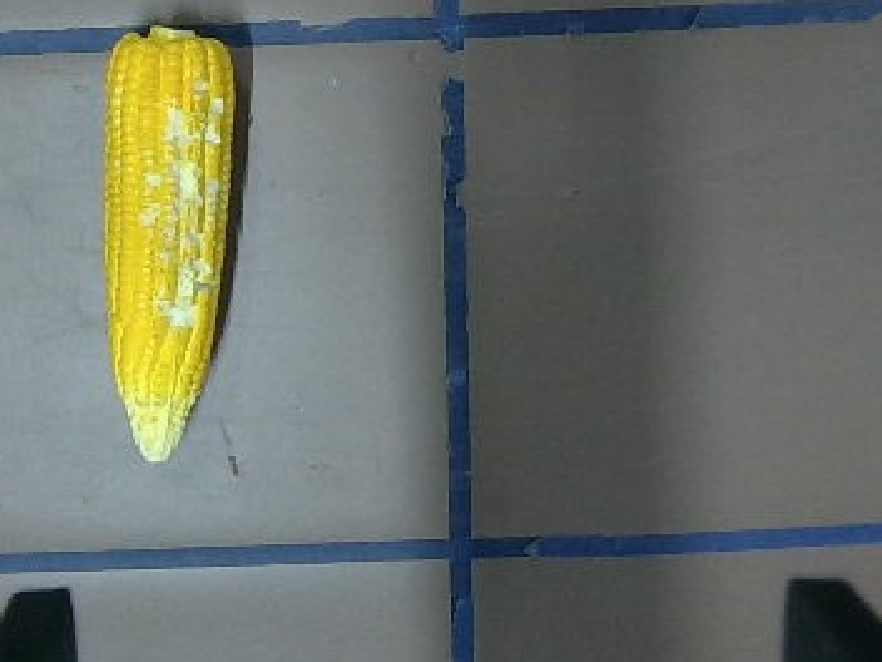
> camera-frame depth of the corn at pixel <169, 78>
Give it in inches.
17.8 inches
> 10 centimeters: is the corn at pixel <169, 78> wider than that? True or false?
false
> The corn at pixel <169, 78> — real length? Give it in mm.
178 millimeters
